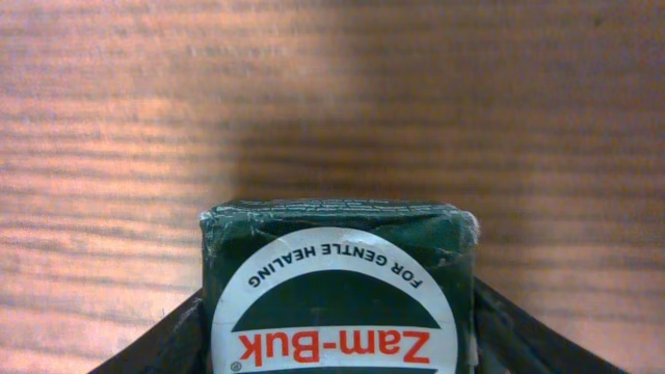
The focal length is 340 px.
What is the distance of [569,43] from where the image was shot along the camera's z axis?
9.5 centimetres

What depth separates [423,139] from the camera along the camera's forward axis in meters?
0.10

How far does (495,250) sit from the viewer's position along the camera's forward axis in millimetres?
97

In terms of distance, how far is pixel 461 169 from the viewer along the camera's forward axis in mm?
97

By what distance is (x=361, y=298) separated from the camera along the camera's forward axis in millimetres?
73

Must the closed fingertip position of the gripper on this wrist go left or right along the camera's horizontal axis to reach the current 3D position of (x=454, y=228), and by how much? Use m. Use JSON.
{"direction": "right", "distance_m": 0.028}

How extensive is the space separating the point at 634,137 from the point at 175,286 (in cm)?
14.1

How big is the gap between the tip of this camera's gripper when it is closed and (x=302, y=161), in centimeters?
4.3

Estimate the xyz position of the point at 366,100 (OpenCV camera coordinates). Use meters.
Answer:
(0.011, -0.025, 0.099)

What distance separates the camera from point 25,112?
0.10 metres

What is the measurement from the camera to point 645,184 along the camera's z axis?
0.09 m

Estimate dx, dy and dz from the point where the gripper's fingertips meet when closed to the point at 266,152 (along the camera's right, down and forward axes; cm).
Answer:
(-1.9, -4.5, 0.6)

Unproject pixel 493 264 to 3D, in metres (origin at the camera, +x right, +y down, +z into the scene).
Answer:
(0.048, 0.023, 0.097)

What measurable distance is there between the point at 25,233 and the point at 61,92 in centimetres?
4.6

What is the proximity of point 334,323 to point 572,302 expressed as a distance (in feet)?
0.24

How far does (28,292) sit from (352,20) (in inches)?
5.18

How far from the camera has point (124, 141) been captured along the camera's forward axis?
0.10 meters

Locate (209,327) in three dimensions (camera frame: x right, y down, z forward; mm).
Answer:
(-27, 31, 74)

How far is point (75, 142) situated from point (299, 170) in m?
0.07

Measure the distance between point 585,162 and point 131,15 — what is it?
0.14 metres

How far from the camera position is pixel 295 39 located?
3.91 inches
